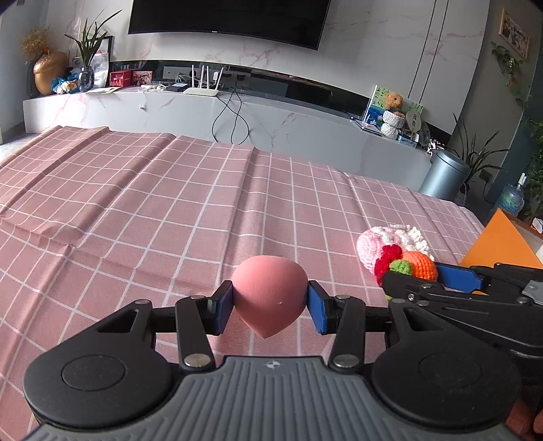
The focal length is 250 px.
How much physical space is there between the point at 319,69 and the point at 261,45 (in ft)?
1.263

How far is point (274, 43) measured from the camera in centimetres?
123.3

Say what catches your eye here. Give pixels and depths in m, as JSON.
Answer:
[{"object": "pink checked tablecloth", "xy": [170, 210], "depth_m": 0.285}, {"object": "pink teardrop sponge", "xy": [270, 292], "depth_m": 0.132}]

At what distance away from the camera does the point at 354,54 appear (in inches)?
48.86

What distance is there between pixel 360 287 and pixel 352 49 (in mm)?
1559

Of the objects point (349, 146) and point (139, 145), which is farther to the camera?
point (349, 146)

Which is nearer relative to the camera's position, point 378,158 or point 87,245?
point 87,245

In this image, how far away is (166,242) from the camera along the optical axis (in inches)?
9.65

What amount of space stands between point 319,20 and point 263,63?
44.8 cm

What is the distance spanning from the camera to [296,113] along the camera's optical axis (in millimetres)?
1286

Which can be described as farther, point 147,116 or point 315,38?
point 147,116

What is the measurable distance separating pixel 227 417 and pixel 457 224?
1.872 feet

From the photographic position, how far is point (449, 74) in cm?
119.8

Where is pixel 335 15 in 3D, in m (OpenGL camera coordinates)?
(0.375, 1.272, -1.085)

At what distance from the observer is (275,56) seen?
1.287 meters

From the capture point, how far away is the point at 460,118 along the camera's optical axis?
54.56 inches

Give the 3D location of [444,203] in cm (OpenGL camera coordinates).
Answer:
(41.6, 5.8, -50.9)

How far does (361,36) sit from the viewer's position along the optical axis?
3.794 feet
